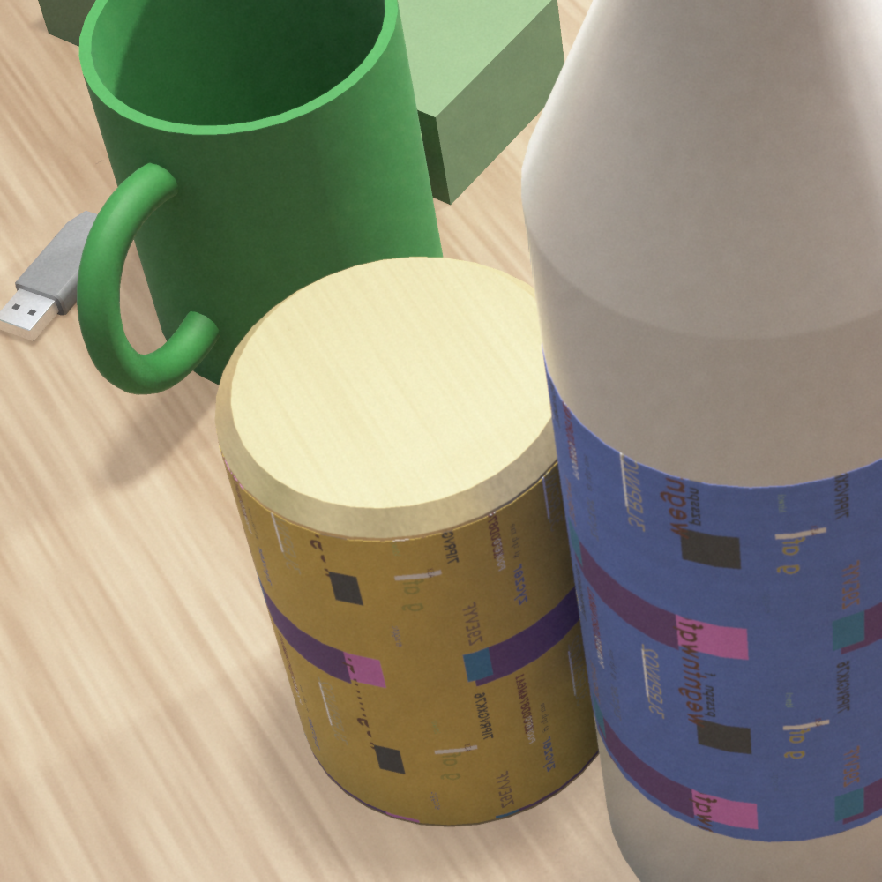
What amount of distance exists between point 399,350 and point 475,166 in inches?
7.74

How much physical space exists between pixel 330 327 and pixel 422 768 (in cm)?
9.8

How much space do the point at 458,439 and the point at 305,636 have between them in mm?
59

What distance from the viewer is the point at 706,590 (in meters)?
0.433

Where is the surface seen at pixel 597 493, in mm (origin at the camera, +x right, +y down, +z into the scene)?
(27, 9, 433)

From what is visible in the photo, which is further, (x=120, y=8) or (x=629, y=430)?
(x=120, y=8)

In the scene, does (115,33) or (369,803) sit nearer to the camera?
(369,803)

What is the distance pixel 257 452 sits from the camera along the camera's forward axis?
1.578 ft

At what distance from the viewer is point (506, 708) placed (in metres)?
0.516

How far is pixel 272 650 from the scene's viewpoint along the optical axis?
23.14 inches

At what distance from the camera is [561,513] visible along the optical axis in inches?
19.17

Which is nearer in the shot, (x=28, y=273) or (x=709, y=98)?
(x=709, y=98)

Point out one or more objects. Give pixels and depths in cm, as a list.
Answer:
- mug (243, 180): 58.3 cm

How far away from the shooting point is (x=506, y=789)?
537 mm

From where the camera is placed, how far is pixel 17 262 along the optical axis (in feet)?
2.248

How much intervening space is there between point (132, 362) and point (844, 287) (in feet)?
0.843

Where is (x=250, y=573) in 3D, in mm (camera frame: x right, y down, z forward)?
(-46, 32, 604)

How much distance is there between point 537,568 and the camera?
49.0 centimetres
